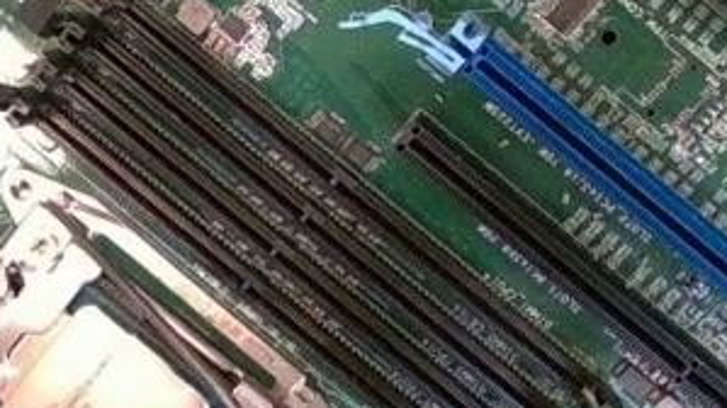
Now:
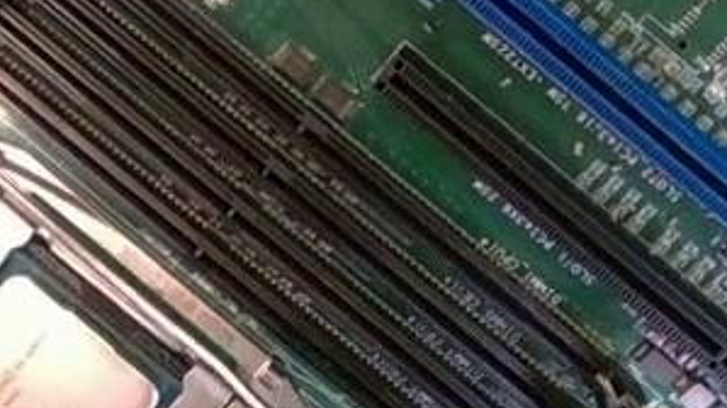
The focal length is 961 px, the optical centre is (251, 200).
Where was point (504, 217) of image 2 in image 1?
[504, 255]
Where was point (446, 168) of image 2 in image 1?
[454, 214]
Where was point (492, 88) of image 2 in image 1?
[493, 148]
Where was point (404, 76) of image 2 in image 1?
[420, 139]
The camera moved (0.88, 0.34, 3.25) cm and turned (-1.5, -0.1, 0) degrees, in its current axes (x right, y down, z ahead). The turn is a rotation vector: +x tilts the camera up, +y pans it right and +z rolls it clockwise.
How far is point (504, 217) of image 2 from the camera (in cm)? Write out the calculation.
Same point in image 1: (504, 255)
Lens distortion: small
Corrected for the turn = (504, 255) rotated by (1.5, 0.1, 0) degrees = (506, 230)
Shift in y = 230 - 217 = 13 px
Pixels from centre = 230 - 200 = 30 px
Depth = (focal length · move down - pixels from centre · move ahead) / shift = (961 · 0.34 - 30 · 3.25) / 13 = (326.74 - 97.5) / 13 = 229.24 / 13 = 17.6 cm
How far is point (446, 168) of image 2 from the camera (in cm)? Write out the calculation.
Same point in image 1: (454, 214)
Lens distortion: small
Corrected for the turn = (454, 214) rotated by (1.5, 0.1, 0) degrees = (456, 189)
Shift in y = 189 - 168 = 21 px
Pixels from centre = 189 - 200 = -11 px
Depth = (focal length · move down - pixels from centre · move ahead) / shift = (961 · 0.34 - (-11) · 3.25) / 21 = (326.74 - (-35.75)) / 21 = 362.49 / 21 = 17.3 cm
